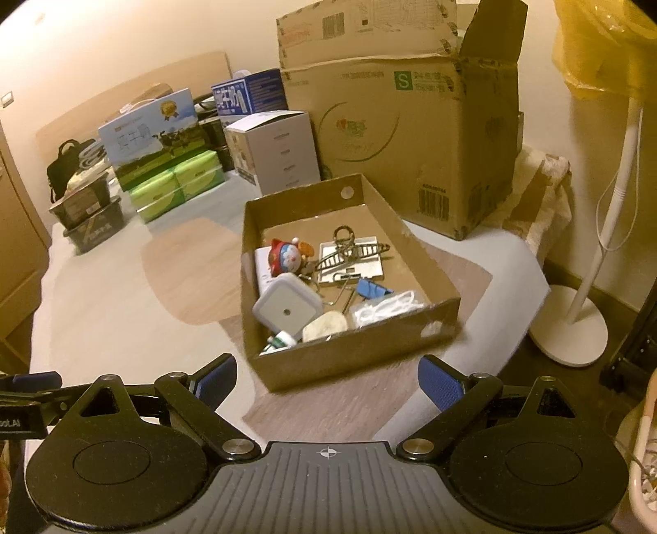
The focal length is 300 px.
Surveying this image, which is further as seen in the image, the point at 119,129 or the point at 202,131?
the point at 202,131

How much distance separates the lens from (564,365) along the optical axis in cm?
69.9

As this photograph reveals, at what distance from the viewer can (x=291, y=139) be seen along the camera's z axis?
53.1cm

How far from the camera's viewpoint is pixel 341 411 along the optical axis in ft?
0.895

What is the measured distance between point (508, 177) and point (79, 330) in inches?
34.06

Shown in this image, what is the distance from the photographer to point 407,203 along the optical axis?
0.480 m

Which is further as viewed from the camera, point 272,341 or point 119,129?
point 119,129

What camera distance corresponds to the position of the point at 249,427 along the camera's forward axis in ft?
0.897

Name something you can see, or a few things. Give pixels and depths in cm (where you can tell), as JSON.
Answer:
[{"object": "metal hair clip", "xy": [353, 253], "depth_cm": 44.0}, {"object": "white box", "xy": [283, 152], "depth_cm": 53.8}, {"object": "large cardboard carton", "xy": [411, 136], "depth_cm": 39.4}, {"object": "small tube", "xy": [279, 342]}, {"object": "white fan stand", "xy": [575, 329], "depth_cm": 73.2}, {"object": "shallow cardboard box", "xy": [353, 357], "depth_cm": 29.5}]

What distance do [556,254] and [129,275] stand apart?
1.258m

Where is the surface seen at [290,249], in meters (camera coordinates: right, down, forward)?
(-0.047, -0.045, 0.396)

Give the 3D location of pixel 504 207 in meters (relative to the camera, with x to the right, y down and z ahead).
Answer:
(0.331, -0.143, 0.493)

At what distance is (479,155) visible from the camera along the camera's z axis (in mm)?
383

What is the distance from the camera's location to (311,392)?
0.974ft

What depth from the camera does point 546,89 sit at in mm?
576

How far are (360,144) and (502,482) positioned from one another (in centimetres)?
51.8

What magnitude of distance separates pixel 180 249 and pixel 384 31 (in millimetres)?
527

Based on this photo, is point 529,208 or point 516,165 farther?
point 516,165
